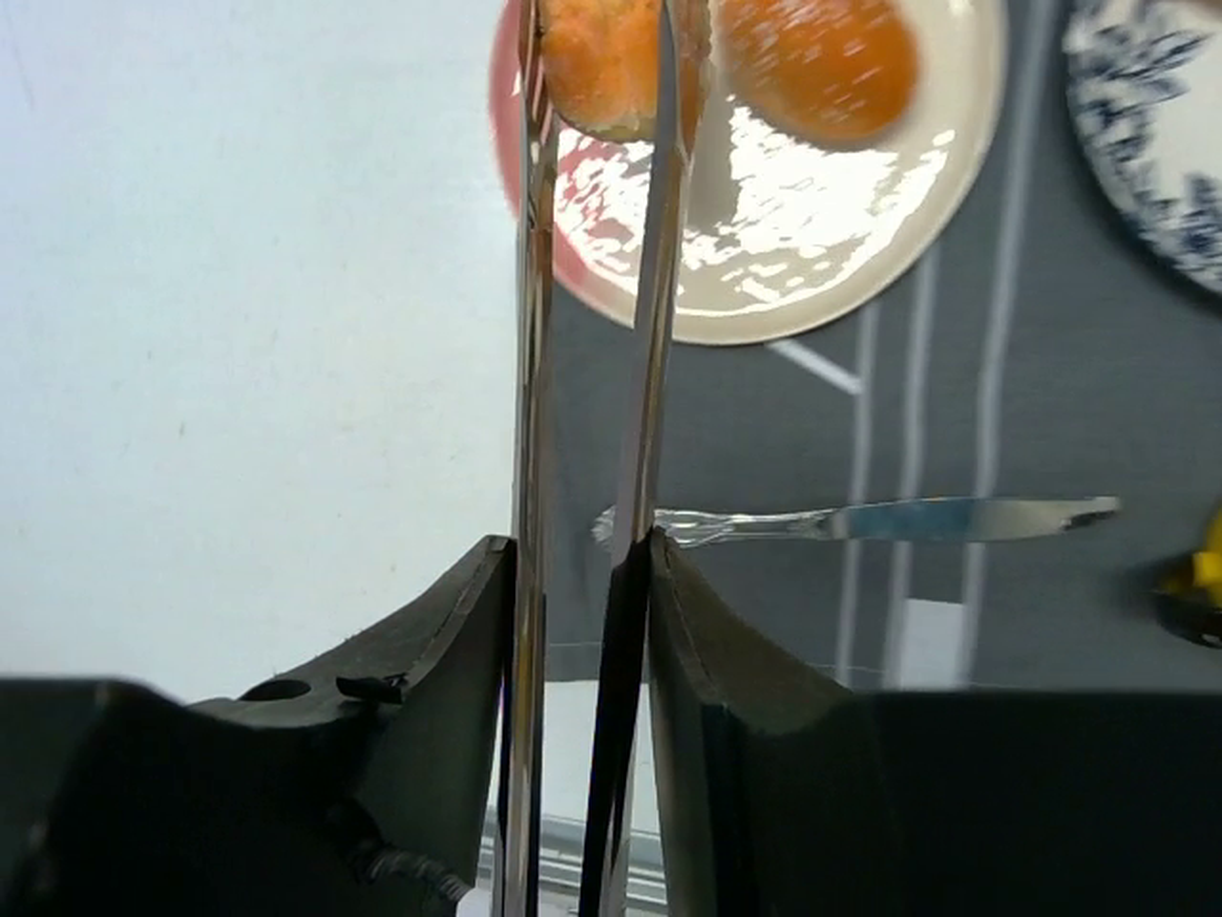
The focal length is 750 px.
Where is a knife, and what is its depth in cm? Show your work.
Pixel: (957, 520)
Opposite edges: (661, 525), (1110, 516)
Apparent size = sqrt((1110 - 661)^2 + (525 - 516)^2) = 449 px
True size: about 19.3 cm
Distance from the camera = focal length * true size / apparent size = 750 * 19.3 / 449 = 32.2 cm
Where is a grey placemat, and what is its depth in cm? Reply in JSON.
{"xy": [1096, 381], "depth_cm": 30.6}
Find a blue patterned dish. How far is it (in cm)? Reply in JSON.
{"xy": [1142, 56], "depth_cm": 27.7}
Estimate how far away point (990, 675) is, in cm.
33.7
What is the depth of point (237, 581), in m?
0.43
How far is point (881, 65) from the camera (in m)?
0.26
